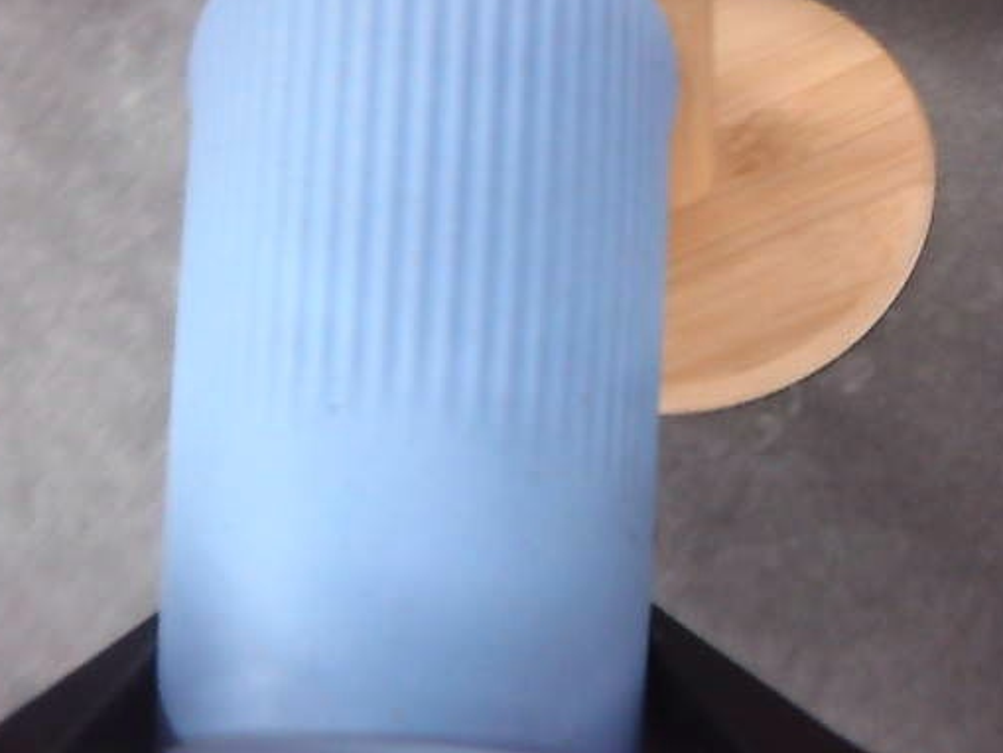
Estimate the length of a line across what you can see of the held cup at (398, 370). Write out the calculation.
Real span ≈ 5.4 cm
Edge pixels: (175, 359), (657, 383)
Span in pixels = √((657 − 175)² + (383 − 359)²) = 483 px
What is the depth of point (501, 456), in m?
0.086
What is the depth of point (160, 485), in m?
0.327
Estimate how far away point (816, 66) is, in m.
0.281
